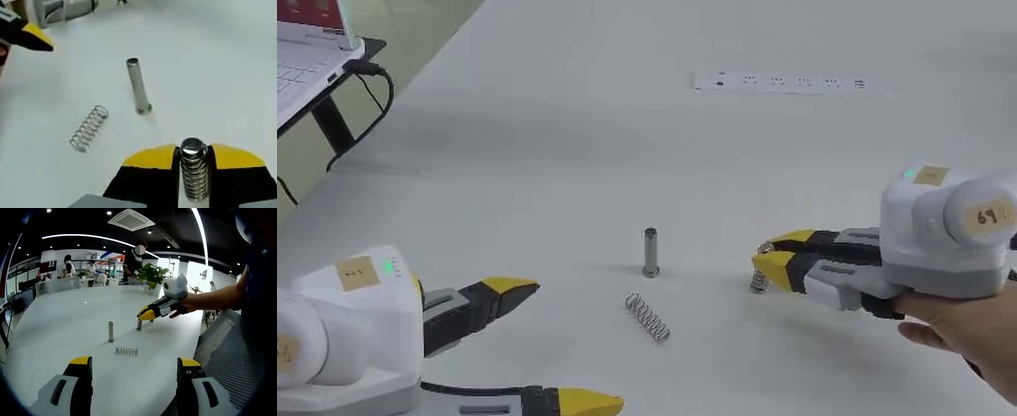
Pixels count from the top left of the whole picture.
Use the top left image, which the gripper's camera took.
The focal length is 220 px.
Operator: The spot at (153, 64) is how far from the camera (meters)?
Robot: About 0.30 meters
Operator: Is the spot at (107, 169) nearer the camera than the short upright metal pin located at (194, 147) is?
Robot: No
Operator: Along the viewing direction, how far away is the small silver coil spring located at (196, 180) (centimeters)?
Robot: About 13 centimeters
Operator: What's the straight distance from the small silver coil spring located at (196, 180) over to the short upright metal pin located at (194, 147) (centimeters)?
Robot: About 3 centimeters
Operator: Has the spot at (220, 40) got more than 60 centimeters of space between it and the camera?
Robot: No
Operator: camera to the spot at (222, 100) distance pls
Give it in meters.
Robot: About 0.22 meters
